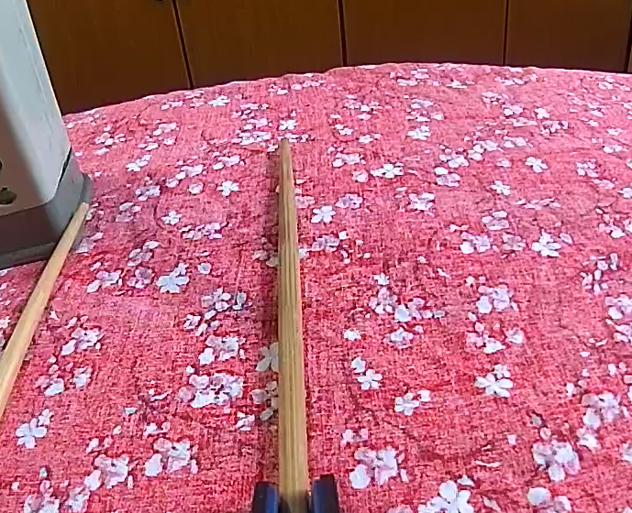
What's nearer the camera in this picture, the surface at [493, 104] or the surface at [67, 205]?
surface at [67, 205]
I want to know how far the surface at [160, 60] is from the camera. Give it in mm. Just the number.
1317
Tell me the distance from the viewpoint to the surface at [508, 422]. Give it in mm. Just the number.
136
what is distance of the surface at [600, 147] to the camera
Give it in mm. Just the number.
252
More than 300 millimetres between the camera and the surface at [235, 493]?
No
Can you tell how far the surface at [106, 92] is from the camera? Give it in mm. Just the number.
1351
